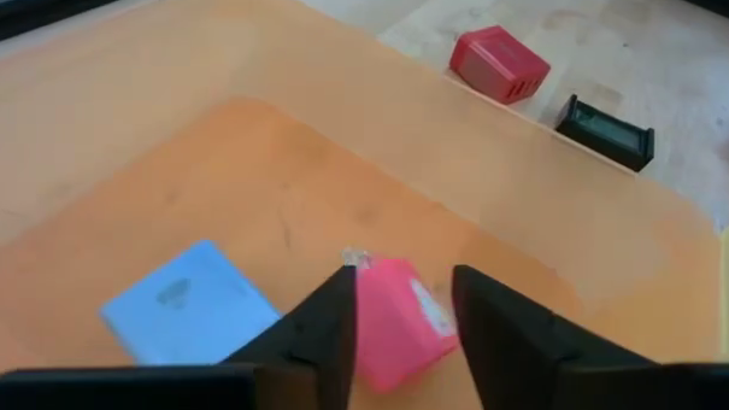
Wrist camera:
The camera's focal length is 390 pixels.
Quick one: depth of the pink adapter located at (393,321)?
13.8 cm.
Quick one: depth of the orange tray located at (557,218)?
19.2 cm.
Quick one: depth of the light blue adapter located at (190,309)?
13.7 cm.
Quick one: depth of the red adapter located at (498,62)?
27.1 cm.
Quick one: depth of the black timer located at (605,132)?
26.4 cm.
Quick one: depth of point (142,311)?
13.4 cm.
